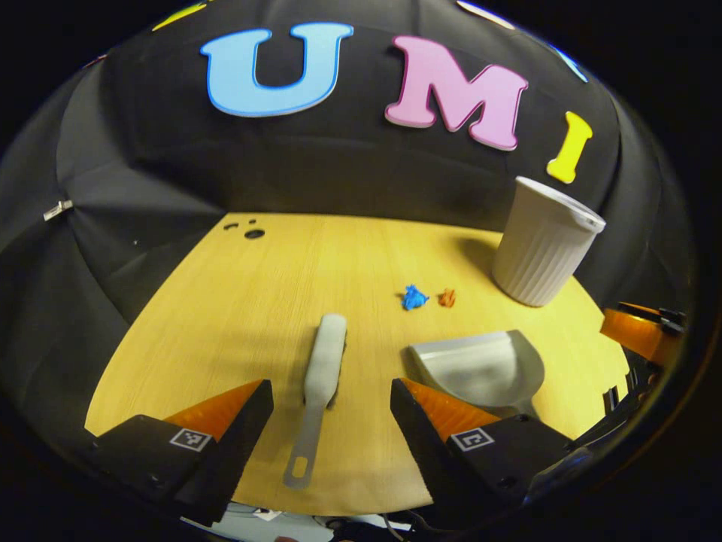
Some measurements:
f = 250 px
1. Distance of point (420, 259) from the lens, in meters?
0.527
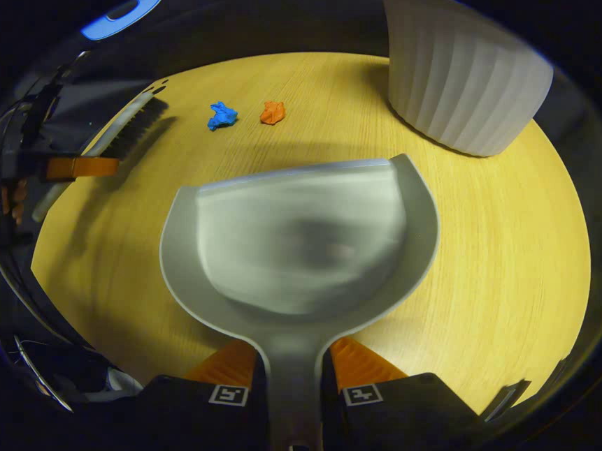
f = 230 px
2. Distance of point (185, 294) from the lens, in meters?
0.125
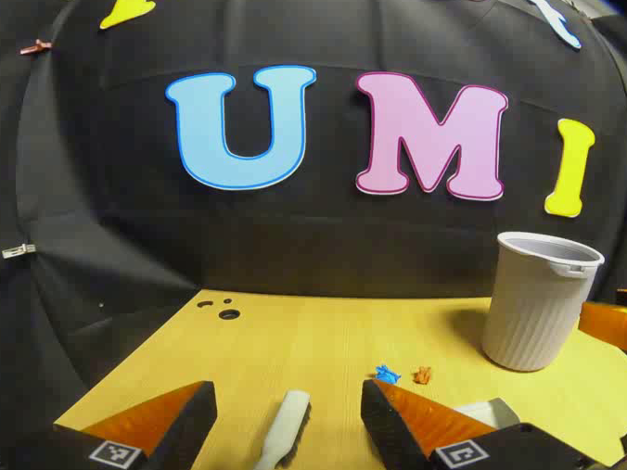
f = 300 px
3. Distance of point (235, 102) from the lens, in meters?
0.588
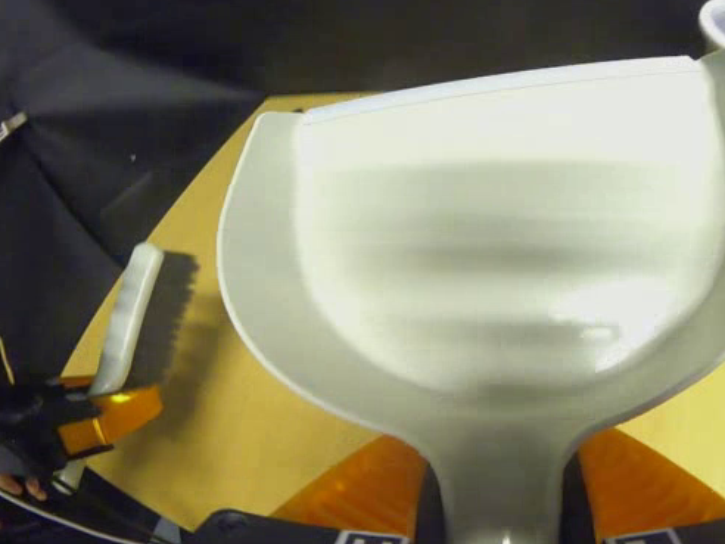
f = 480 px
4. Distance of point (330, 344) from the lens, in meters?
0.161
